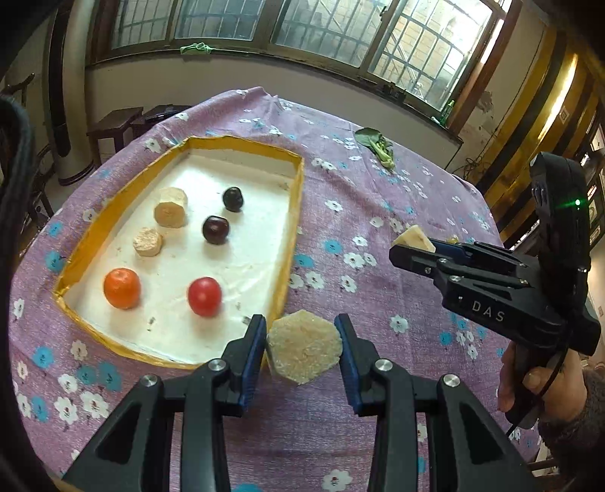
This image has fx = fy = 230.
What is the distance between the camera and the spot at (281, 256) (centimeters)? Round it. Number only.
24
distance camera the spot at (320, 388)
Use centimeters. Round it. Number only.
17
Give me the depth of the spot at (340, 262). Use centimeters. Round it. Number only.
27
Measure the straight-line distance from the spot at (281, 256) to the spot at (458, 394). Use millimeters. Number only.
208
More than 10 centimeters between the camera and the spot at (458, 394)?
no
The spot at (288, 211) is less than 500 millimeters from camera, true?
yes
